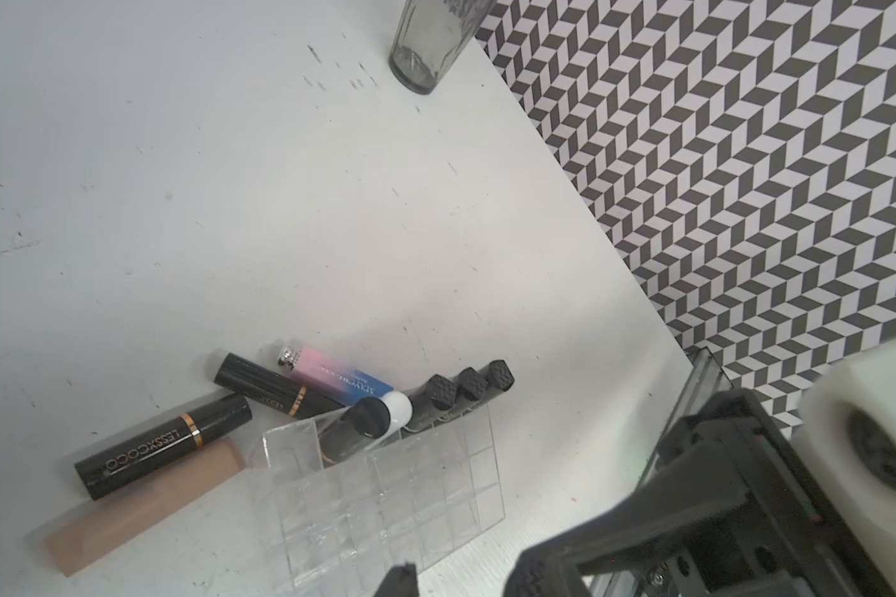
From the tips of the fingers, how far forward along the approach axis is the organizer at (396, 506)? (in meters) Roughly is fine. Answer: Roughly 0.16 meters ahead of the tips.
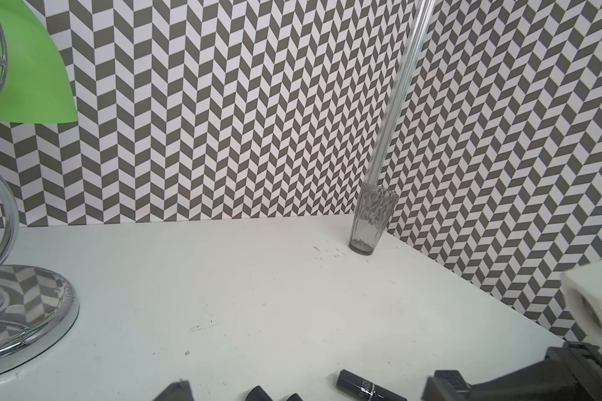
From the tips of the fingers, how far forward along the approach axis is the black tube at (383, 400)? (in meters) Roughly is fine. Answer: Roughly 0.12 meters ahead of the tips.
